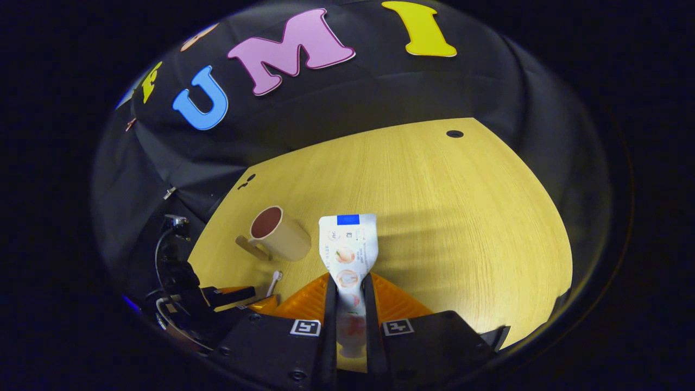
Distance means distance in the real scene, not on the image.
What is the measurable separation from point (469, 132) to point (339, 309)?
611 mm

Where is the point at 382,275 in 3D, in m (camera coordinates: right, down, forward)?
(0.054, 0.133, 0.248)

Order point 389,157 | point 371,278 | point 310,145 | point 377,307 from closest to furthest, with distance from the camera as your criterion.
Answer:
point 377,307 < point 371,278 < point 389,157 < point 310,145

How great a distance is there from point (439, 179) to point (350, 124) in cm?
42.5

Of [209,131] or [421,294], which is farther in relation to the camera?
[209,131]

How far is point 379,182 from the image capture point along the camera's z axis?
40.9cm

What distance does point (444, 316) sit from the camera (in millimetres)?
61

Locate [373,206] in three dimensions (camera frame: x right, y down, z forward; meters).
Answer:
(0.054, 0.014, 0.362)

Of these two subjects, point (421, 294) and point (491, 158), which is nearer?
point (421, 294)

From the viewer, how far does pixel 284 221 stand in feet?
0.911

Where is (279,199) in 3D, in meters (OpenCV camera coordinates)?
(-0.213, -0.002, 0.518)

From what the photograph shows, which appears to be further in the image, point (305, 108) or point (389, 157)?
point (305, 108)

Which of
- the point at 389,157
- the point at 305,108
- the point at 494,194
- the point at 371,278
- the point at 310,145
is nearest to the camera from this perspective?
the point at 371,278

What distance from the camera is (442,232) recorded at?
0.259m

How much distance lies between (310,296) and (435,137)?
55.5cm

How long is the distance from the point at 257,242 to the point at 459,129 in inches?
26.10

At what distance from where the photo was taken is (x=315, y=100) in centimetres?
51.5

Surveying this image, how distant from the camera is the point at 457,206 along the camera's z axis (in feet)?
0.923

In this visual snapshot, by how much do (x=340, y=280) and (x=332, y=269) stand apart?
0.012m

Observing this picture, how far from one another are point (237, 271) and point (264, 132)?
0.601 m

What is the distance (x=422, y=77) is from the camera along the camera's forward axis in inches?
15.63

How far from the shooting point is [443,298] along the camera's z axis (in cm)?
18.1

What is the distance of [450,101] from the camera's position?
45.1cm
